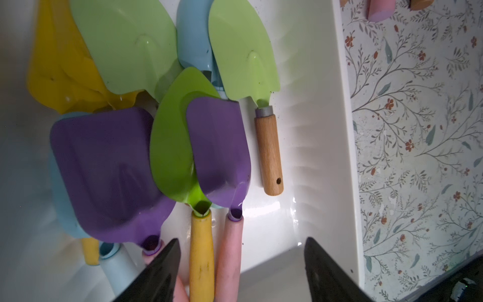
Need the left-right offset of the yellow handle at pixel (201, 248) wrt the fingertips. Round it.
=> Maybe 0.03 m left.
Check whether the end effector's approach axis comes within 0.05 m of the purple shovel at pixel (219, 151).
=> Yes.
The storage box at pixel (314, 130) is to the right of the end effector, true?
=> Yes.
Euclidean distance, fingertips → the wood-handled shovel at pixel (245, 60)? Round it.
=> Looks like 0.14 m.
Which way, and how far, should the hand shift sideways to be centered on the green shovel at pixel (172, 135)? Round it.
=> 0.05 m left.
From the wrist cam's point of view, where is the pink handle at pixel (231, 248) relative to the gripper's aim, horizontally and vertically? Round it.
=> I'd say 0.01 m left and 0.06 m down.
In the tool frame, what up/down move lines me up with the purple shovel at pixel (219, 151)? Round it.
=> The gripper should go 0.03 m up.
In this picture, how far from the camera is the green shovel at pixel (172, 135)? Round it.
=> It's about 0.12 m away.
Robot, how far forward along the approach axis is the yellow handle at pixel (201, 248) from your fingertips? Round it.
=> 0.03 m more.
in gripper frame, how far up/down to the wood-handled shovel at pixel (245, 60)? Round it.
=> It's 0.09 m up.
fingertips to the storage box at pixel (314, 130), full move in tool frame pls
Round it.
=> Shift 0.07 m right, 0.03 m up and 0.09 m forward.
